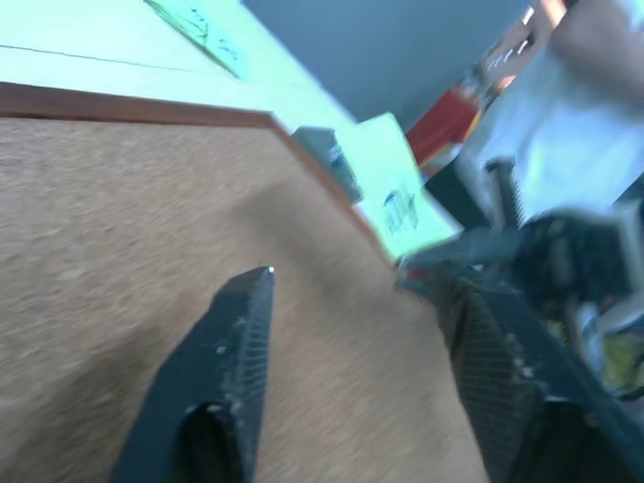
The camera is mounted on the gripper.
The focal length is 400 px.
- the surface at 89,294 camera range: 123 millimeters
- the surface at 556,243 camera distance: 182 millimeters
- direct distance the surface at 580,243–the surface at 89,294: 198 millimeters
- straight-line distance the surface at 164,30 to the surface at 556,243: 351 millimeters
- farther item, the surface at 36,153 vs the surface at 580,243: the surface at 580,243
